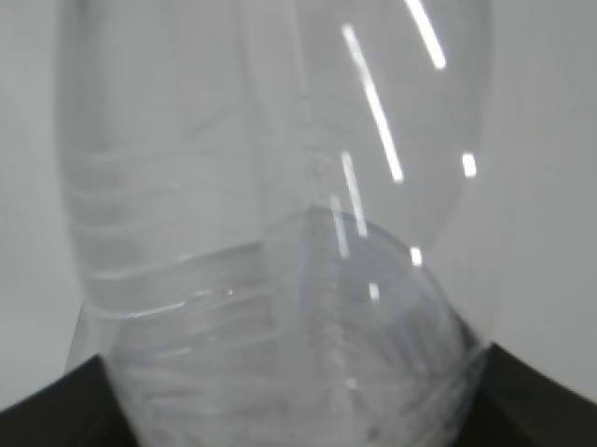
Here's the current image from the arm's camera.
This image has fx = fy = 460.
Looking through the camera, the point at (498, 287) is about 354mm away.
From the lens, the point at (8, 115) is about 379mm away.
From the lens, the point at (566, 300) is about 330mm away.
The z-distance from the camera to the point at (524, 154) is 344mm.
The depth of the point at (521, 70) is 344mm.
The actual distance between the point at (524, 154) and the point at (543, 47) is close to 78mm.
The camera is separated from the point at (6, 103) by 378mm.
